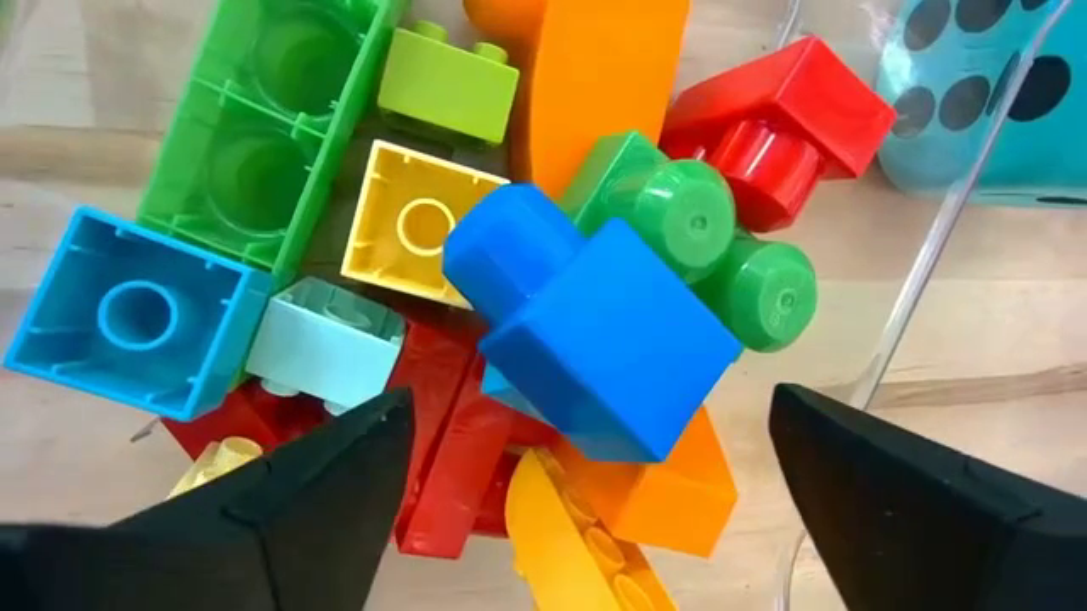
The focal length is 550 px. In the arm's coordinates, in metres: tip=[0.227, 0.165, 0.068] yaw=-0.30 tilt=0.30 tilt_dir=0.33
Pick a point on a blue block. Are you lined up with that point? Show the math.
Blue block: pixel (593, 331)
Spot straight below the gripper: (599, 406)
Gap right in the image: about -0.003 m
Gap up in the image: about 0.017 m
Image right, in the arm's axes = (cos(yaw), sin(yaw)) = (cos(-0.30), sin(-0.30)) = (0.955, -0.296)
Image up, in the arm's axes = (-sin(yaw), cos(yaw)) = (0.296, 0.955)
Move = gap right * image right + gap up * image up = -0.003 * (0.955, -0.296) + 0.017 * (0.296, 0.955) = (0.002, 0.017) m
New position = tip + move = (0.227, 0.165) + (0.002, 0.017) = (0.229, 0.182) m
Distance to move = sqrt(0.002^2 + 0.017^2) = 0.017 m
Lined up (within 0.02 m)? 0.017 < 0.02, so yes
